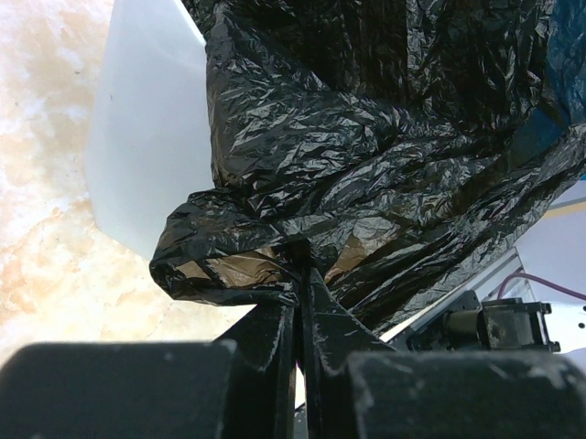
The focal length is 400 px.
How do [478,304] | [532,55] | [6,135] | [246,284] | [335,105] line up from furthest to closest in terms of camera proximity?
[478,304] → [6,135] → [532,55] → [335,105] → [246,284]

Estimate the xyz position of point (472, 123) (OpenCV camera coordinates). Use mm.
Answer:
(80, -42, 173)

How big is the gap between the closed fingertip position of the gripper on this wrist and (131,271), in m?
0.267

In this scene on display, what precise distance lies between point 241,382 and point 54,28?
455 millimetres

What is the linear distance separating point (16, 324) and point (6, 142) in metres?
0.151

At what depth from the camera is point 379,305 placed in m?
0.143

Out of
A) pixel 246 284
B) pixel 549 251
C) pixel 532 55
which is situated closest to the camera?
pixel 246 284

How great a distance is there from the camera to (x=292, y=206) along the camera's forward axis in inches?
4.96

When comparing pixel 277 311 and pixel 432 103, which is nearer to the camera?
pixel 277 311

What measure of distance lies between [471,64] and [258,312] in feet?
0.485

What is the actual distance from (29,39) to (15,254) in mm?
199

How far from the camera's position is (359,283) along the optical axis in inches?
5.46

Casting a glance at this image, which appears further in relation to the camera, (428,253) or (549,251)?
(549,251)

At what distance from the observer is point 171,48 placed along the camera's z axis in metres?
0.128

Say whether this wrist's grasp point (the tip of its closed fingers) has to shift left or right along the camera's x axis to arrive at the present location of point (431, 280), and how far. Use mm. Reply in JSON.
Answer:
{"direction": "right", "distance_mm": 51}

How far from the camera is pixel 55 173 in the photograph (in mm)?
349

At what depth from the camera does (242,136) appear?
0.124m

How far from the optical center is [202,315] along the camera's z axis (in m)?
0.397

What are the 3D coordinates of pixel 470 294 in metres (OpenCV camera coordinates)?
(0.300, 0.126, 0.662)

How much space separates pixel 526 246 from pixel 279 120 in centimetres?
82.9

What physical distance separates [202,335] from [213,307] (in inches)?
1.14

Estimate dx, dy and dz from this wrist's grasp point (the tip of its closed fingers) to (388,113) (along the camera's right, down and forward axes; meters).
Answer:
(0.035, -0.061, 0.005)

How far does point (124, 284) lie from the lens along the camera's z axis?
360 mm

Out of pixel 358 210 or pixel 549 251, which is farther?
pixel 549 251

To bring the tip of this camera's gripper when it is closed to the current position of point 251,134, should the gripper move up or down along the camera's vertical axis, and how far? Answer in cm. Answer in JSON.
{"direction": "up", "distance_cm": 4.6}

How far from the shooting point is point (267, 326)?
87mm

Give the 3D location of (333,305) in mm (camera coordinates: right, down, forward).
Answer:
(10, 22, 100)
